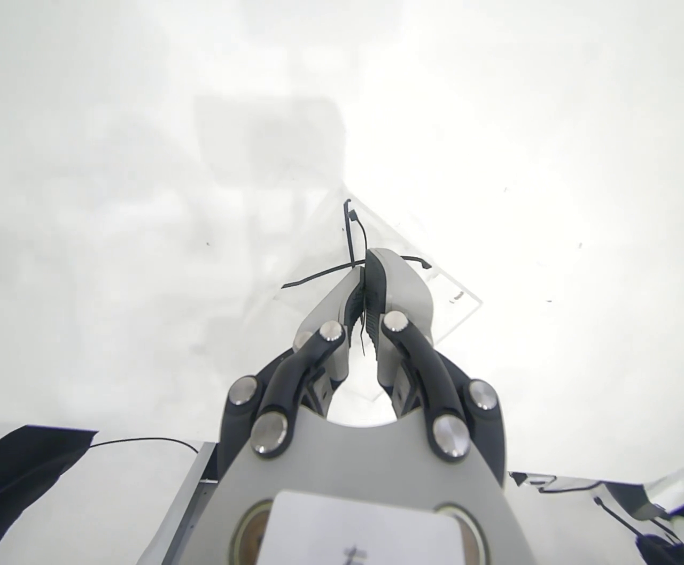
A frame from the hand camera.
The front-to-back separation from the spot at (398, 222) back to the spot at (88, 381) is 0.025m.
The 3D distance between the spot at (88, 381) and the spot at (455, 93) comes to 0.303m.
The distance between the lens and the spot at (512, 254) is 0.166m.
